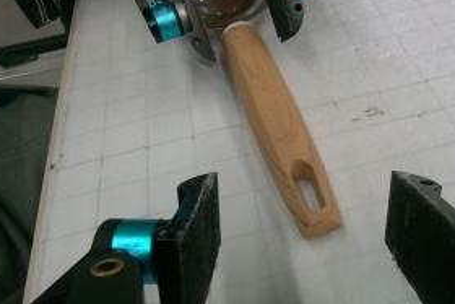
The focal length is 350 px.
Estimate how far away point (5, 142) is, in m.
0.299
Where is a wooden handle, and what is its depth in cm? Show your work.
Pixel: (278, 125)
Opposite edges: (255, 139), (302, 119)
Apparent size = sqrt((302 - 255)**2 + (139 - 119)**2) = 51 px
Real size ~ 2.1 cm
Distance = focal length * real size / apparent size = 350 * 2.1 / 51 = 14.4 cm
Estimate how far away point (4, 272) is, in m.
0.261
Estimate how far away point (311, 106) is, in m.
0.176
